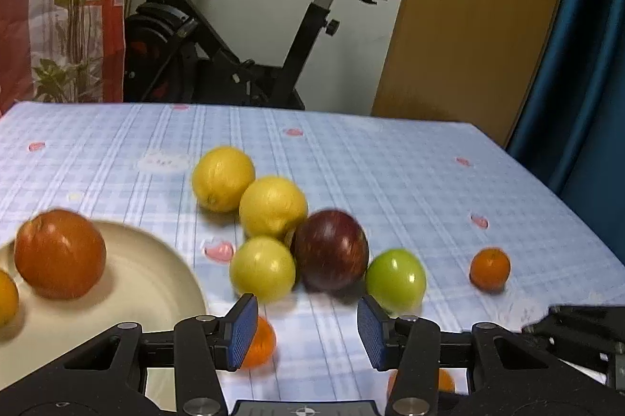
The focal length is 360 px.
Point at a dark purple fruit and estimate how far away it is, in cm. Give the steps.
Pixel: (329, 241)
Opposite edges: (322, 209), (339, 289)
Size in pixels = √((339 - 322)² + (289 - 209)²) = 82 px
Real size ≈ 5.5 cm
Depth = focal length · real size / size in pixels = 360 · 5.5 / 82 = 24.1 cm
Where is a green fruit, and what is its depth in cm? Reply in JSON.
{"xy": [395, 278], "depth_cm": 23.2}
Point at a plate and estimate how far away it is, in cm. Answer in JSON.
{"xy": [147, 286], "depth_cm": 21.4}
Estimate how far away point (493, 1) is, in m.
0.584
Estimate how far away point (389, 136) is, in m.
0.540
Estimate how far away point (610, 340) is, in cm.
13.7
